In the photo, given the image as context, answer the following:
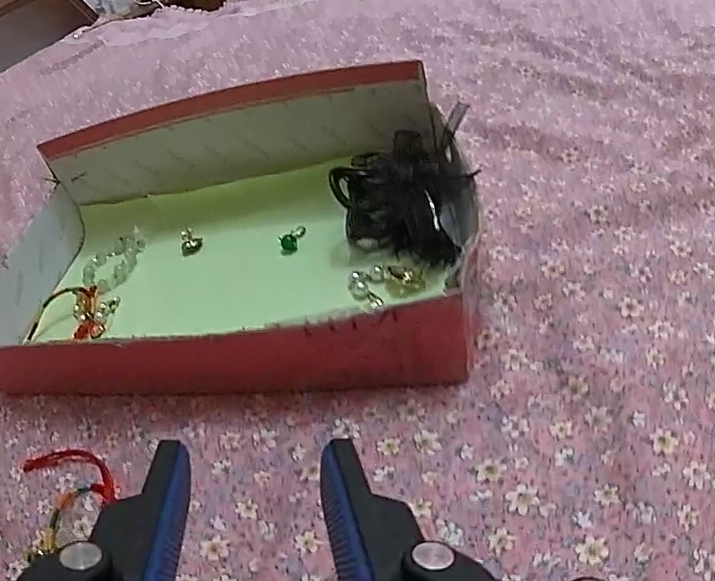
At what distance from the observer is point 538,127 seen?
350mm

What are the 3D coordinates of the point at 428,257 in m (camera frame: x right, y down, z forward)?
(0.038, -0.017, 0.285)

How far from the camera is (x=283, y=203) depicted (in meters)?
0.338

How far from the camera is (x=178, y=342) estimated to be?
0.215m

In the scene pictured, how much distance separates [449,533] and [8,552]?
20.2 cm

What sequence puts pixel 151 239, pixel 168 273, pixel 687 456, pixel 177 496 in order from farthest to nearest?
pixel 151 239 → pixel 168 273 → pixel 687 456 → pixel 177 496

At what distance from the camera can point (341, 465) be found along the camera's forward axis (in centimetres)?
10.7

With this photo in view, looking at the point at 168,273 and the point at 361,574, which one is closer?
the point at 361,574

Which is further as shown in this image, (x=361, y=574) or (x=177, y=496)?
(x=177, y=496)

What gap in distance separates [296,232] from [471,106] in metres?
0.182

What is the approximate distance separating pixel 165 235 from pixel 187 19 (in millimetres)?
1079

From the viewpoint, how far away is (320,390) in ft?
0.775

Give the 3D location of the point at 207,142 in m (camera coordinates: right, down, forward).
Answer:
(-0.094, -0.096, 0.330)

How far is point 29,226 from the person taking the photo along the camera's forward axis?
32.0 cm

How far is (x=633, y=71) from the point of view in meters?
0.385

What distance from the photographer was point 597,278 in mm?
241

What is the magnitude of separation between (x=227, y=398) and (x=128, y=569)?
6.87 inches

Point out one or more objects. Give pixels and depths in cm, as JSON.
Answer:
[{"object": "pink bedspread", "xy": [644, 234], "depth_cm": 25.3}, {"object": "box", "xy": [232, 358], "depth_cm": 22.2}]
